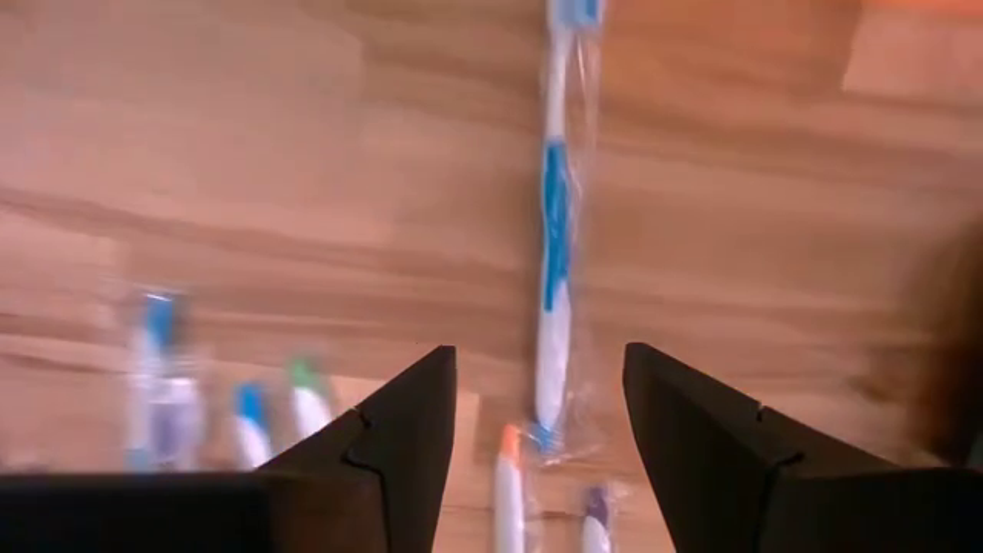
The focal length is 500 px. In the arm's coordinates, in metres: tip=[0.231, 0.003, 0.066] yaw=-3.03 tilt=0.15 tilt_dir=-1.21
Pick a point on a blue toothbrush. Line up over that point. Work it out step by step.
Blue toothbrush: pixel (555, 231)
Going straight down, the gripper lands at: (538, 280)
Gap right in the image: about 0.006 m
Gap up in the image: about 0.018 m
Image right, in the arm's axes = (cos(yaw), sin(yaw)) = (cos(-3.03), sin(-3.03)) = (-0.994, -0.111)
Image up, in the arm's axes = (-sin(yaw), cos(yaw)) = (0.111, -0.994)
Move = gap right * image right + gap up * image up = 0.006 * (-0.994, -0.111) + 0.018 * (0.111, -0.994) = (-0.004, -0.019) m
Goal = tip + move = (0.231, 0.003) + (-0.004, -0.019) = (0.227, -0.016) m
Distance to move = sqrt((-0.004)^2 + (-0.019)^2) = 0.019 m
Lined up to begin with (within 0.02 m)? 0.019 < 0.02, so yes
